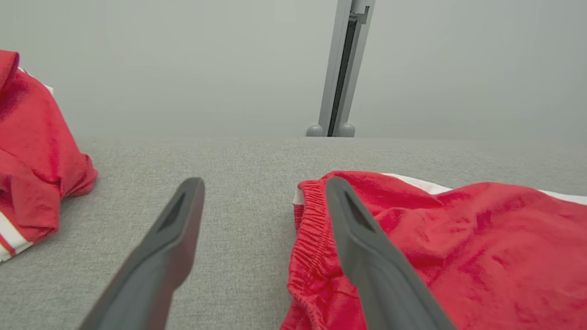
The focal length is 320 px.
- dist pixel (100, 57) to pixel (69, 71) (inches): 2.8
- pixel (134, 165) distance from viewpoint (inches): 12.9
- pixel (518, 109) depth (inches): 33.6
- depth reading for pixel (551, 36) (inches): 30.2
